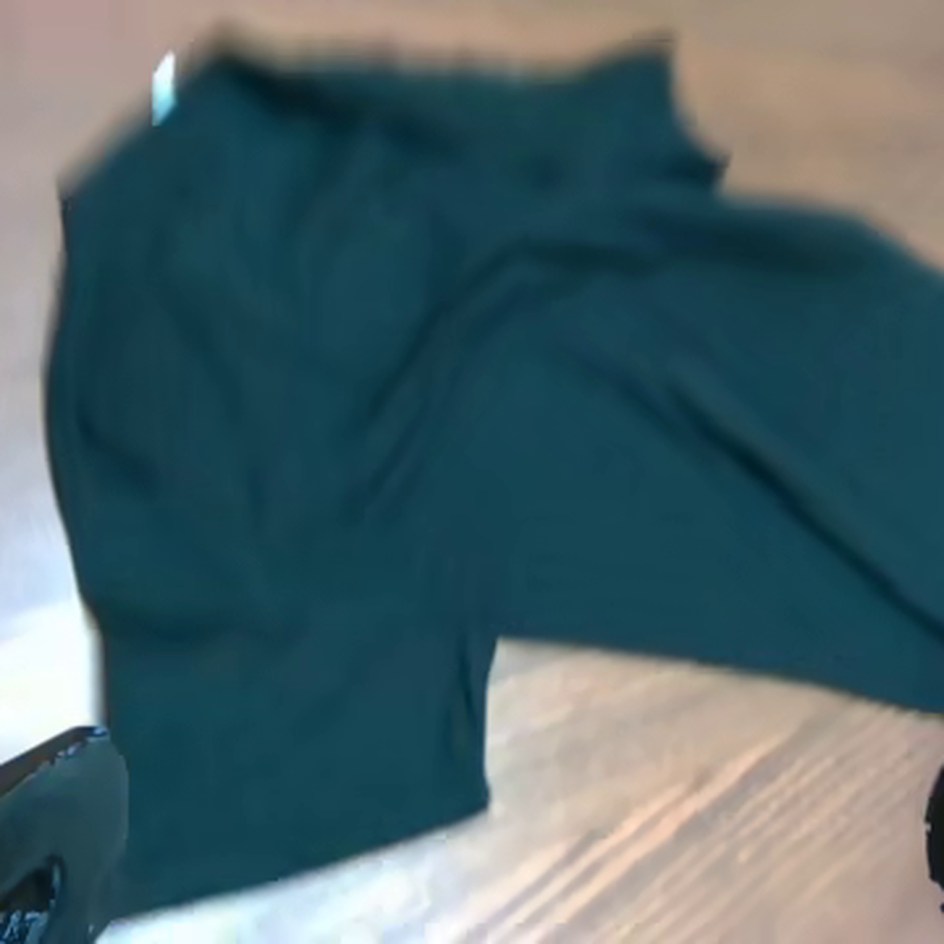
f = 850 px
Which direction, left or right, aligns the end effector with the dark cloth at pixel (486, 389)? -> Left, I think.
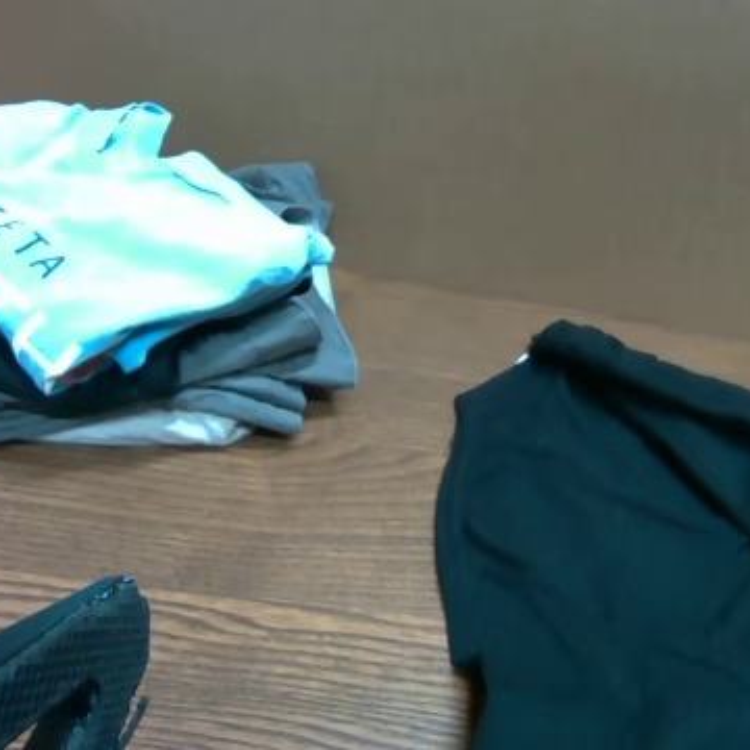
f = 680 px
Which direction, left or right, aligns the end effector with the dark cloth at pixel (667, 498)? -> Right, I think.
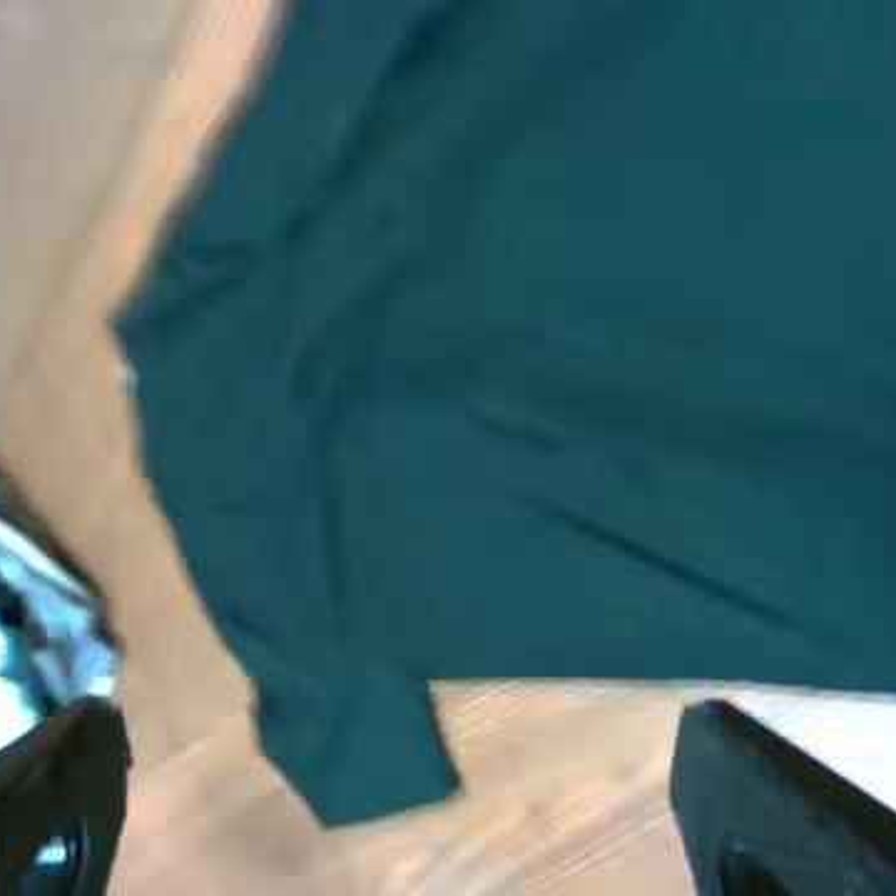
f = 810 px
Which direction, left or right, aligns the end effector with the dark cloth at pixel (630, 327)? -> Right, I think.
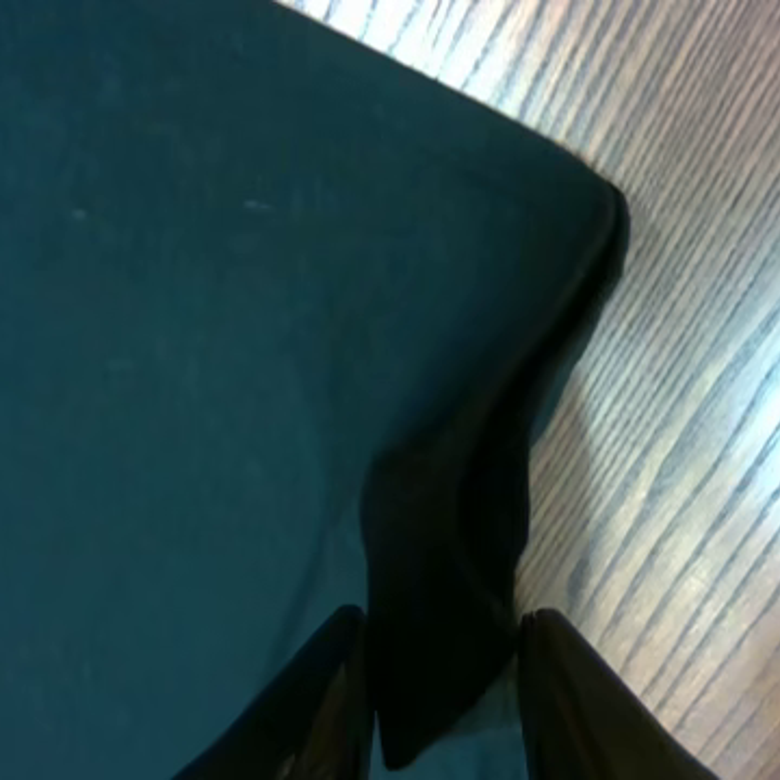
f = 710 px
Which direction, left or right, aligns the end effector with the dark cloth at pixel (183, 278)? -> Left, I think.
